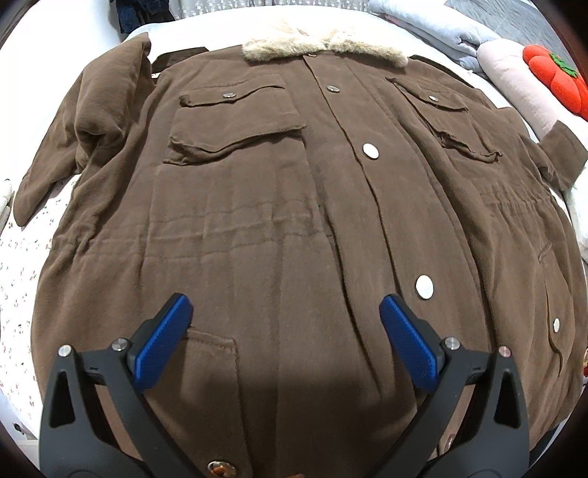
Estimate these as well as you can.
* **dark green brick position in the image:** No dark green brick visible.
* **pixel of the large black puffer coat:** Not in frame.
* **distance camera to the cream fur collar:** 25.6cm.
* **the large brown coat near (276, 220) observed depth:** 13.6cm.
